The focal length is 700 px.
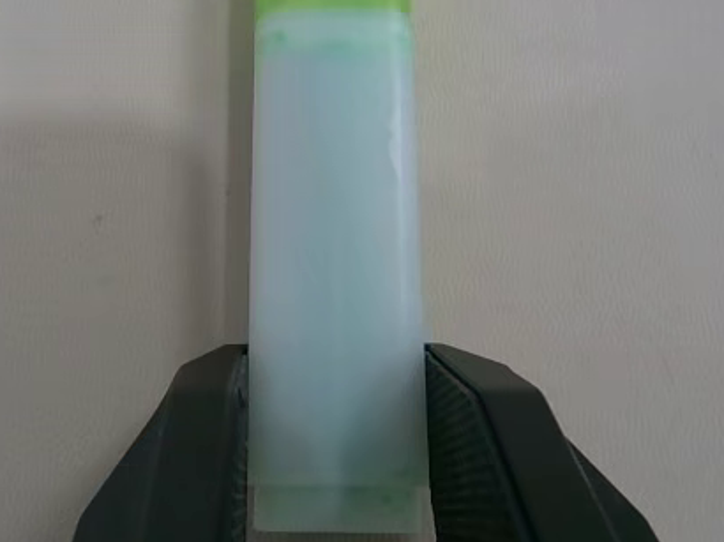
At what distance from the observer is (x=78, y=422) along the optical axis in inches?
3.77

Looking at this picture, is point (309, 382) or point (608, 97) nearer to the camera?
point (309, 382)

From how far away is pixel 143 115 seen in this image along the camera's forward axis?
4.28 inches

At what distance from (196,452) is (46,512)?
0.131 feet

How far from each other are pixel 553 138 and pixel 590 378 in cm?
3.8

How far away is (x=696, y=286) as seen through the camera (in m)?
0.112

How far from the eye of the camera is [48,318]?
0.101 meters

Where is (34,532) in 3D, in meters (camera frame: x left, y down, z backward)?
(0.046, 0.037, -0.092)

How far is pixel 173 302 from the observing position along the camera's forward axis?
9.9 cm

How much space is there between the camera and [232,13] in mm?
110

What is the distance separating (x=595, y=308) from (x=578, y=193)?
0.72 inches

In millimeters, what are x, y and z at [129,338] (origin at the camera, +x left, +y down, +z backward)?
(34, 10, -99)

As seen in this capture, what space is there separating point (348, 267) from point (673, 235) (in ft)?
0.175

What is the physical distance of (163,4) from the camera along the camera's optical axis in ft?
0.369

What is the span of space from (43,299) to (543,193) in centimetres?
7.8

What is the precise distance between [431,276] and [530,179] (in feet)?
0.078

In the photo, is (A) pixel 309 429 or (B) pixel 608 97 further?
(B) pixel 608 97

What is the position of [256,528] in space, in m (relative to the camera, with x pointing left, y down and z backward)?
(0.014, 0.035, -0.091)

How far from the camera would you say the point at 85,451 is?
0.094 m

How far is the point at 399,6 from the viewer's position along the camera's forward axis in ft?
0.353
